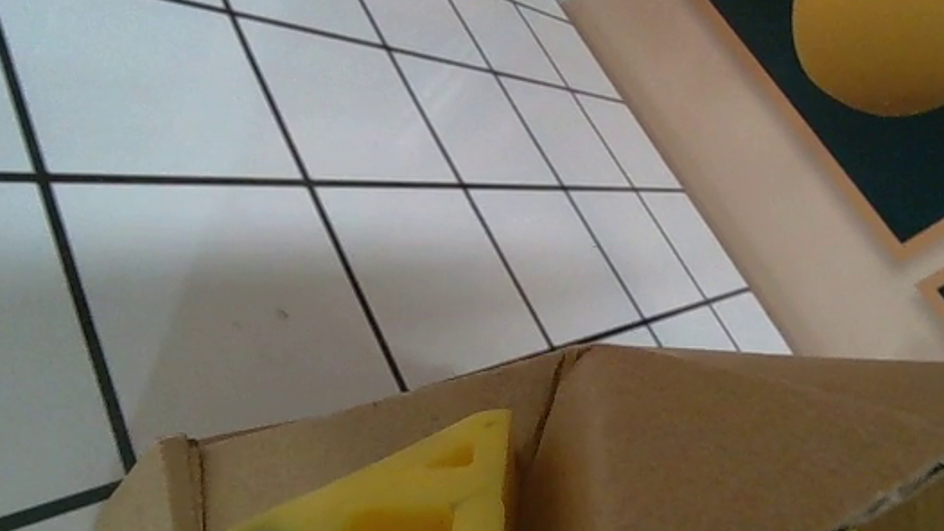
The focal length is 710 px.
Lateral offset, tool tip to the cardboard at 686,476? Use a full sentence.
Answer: The left/right displacement of the cardboard at 686,476 relative to the tool tip is 1.5 centimeters right.
